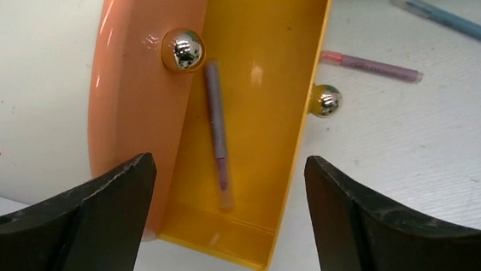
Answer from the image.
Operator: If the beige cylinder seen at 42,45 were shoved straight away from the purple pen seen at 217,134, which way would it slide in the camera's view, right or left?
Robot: left
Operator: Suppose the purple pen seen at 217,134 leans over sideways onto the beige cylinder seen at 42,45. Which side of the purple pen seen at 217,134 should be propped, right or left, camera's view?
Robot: left
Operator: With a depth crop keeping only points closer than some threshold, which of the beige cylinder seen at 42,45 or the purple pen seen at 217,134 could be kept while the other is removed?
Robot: the beige cylinder
